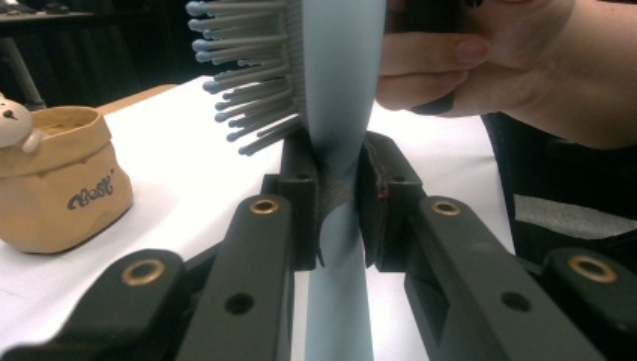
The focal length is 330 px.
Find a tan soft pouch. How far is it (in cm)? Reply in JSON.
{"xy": [65, 182], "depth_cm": 20.6}
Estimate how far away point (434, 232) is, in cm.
7.0
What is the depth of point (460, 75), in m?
0.16
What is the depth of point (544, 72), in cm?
19.8
